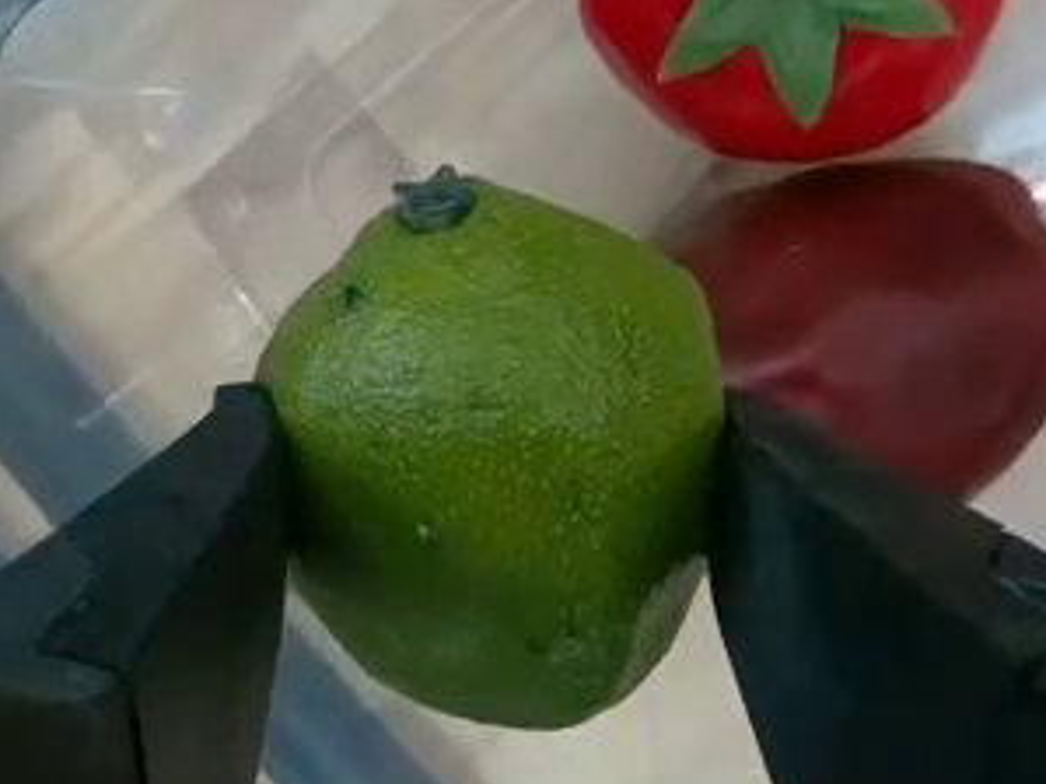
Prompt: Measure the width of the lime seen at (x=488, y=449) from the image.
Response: 4.0 cm

